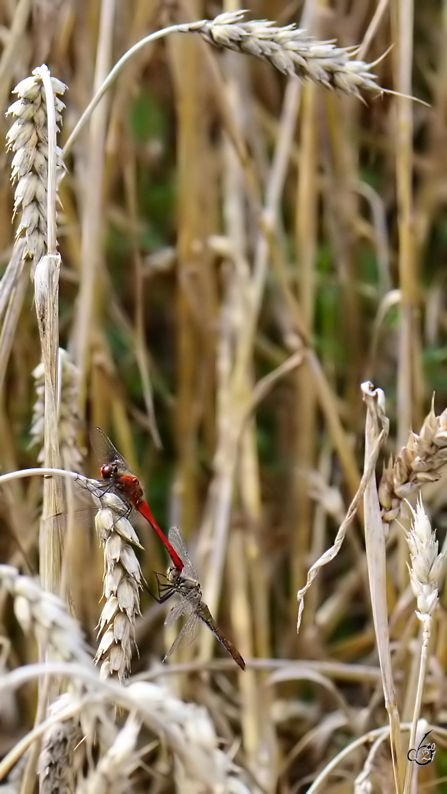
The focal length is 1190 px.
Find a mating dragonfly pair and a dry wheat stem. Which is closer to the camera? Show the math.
Mating dragonfly pair: at (174, 548), depth: about 38.4 cm
Dry wheat stem: at (381, 569), depth: about 30.6 cm
Depths: 30.6 < 38.4
Answer: dry wheat stem
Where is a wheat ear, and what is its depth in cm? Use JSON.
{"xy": [32, 159], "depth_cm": 32.0}
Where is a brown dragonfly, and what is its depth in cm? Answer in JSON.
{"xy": [189, 601], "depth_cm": 37.1}
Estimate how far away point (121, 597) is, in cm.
30.2
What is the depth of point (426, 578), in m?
0.304
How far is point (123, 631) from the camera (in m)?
0.302
